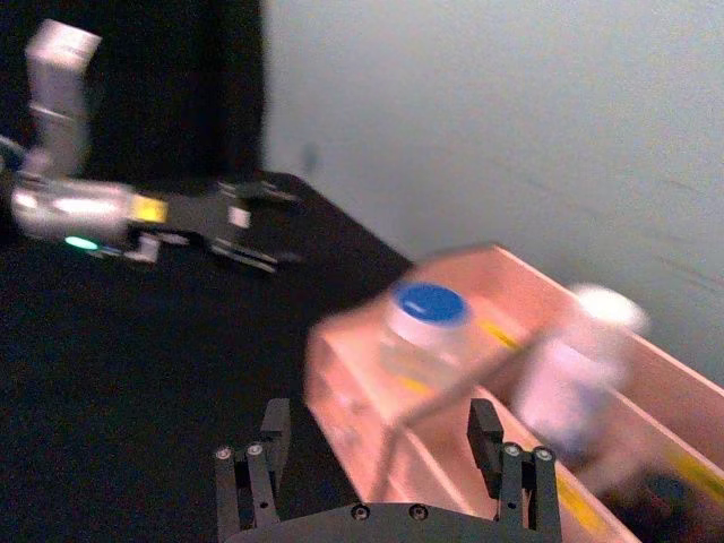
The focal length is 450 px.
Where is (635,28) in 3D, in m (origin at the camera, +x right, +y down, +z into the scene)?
(0.219, -0.193, 0.350)

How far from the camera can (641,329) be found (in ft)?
1.294

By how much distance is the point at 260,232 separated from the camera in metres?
0.683

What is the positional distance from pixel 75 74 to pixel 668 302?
1.532 feet

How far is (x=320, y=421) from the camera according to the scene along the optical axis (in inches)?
15.16

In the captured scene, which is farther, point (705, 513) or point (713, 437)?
point (713, 437)

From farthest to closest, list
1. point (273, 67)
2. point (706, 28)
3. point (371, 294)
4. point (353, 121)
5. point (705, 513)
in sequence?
point (273, 67)
point (353, 121)
point (371, 294)
point (706, 28)
point (705, 513)

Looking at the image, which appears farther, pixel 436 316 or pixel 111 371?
pixel 111 371

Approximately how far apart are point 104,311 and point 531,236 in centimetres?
46.6

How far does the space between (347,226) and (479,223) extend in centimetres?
26.1

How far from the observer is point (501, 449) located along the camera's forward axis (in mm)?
139

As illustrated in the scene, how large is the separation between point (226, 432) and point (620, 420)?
28.9 centimetres

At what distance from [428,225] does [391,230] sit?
0.087m

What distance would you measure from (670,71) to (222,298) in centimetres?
47.8

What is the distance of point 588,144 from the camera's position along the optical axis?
1.316 feet

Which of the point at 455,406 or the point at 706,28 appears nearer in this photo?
the point at 455,406

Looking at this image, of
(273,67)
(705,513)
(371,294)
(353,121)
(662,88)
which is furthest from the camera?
(273,67)

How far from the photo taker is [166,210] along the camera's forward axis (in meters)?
0.390

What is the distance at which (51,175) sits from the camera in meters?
0.335

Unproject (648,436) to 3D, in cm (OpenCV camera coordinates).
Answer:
(16.9, 9.6, 25.8)

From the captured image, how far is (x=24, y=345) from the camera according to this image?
1.386 feet

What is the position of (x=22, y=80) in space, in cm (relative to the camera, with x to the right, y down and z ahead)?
(-57.5, -32.6, 75.3)

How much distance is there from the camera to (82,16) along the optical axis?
0.753m
